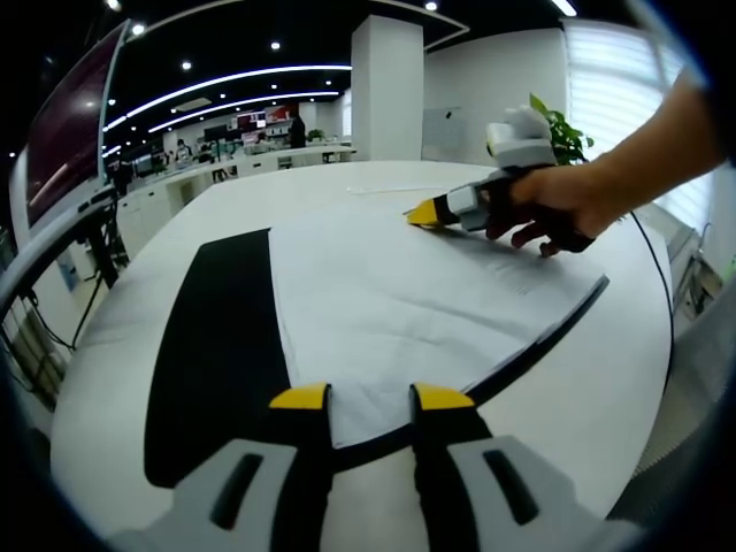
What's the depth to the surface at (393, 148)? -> Roughly 263 centimeters
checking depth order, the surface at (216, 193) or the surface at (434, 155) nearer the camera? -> The surface at (216, 193)
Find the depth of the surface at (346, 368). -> Roughly 13 centimeters
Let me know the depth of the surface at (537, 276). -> Roughly 20 centimeters
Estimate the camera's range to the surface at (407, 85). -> Roughly 222 centimeters
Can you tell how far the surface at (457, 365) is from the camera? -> Roughly 13 centimeters
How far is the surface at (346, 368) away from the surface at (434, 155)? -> Roughly 383 centimeters
